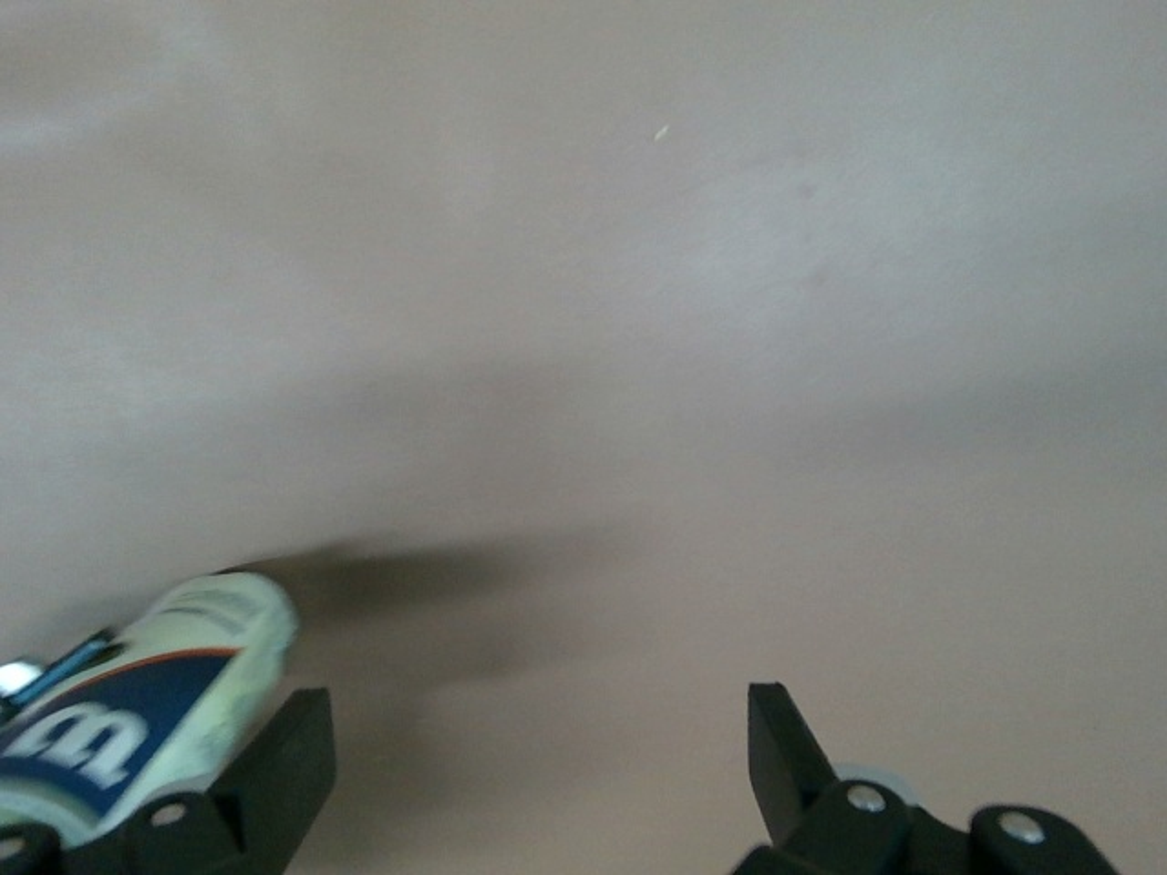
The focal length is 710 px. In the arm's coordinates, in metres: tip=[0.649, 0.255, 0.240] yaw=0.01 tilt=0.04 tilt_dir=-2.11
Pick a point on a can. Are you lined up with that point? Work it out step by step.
Can: pixel (130, 720)
Going straight down, the gripper lands at: (573, 482)
Error right in the image ≈ -0.155 m
Error up in the image ≈ -0.052 m
Image right, in the arm's axes = (cos(yaw), sin(yaw)) = (cos(0.01), sin(0.01)) = (1.000, 0.010)
Image up, in the arm's axes = (-sin(yaw), cos(yaw)) = (-0.010, 1.000)
Move = error right * image right + error up * image up = -0.155 * (1.000, 0.010) + (-0.052) * (-0.010, 1.000) = (-0.154, -0.054) m
Goal = tip + move = (0.649, 0.255) + (-0.154, -0.054) = (0.495, 0.201) m
Length of the move = sqrt((-0.154)^2 + (-0.054)^2) = 0.163 m
Lined up (within 0.02 m)? 0.163 >= 0.02, so no
